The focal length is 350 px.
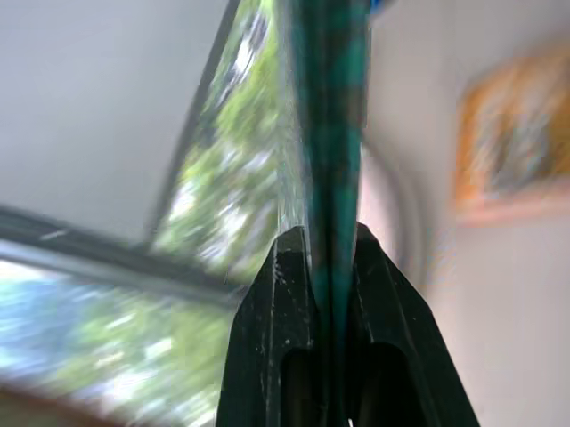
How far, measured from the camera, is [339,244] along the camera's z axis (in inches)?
2.56

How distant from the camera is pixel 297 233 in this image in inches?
3.10

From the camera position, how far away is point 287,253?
0.07m

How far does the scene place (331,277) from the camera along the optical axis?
2.60 inches

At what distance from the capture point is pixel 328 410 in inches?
2.63

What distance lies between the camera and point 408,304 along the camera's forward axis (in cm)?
6.4

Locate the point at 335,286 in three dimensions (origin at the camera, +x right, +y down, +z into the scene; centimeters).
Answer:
(0.9, 1.4, 6.6)

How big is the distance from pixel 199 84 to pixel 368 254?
1.964 ft

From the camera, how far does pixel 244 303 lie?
0.07m

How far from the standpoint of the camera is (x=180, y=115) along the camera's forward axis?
597 millimetres

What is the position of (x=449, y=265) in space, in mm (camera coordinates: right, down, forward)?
(162, 50, 345)

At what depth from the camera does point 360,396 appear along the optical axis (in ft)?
0.21

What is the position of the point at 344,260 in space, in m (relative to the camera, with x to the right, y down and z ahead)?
(0.011, 0.008, 0.066)

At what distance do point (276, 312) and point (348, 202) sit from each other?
0.077 ft

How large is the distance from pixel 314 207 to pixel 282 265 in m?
0.01
